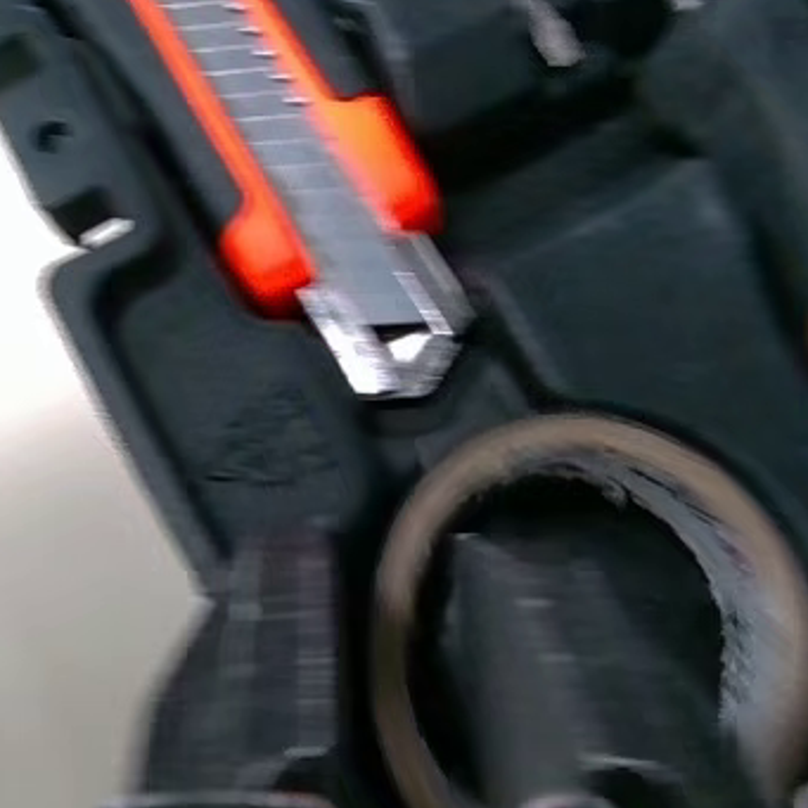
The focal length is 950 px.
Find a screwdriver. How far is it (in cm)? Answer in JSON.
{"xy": [316, 188], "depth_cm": 12.2}
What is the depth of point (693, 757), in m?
0.072
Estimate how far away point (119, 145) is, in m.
0.123
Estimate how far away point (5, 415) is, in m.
0.140
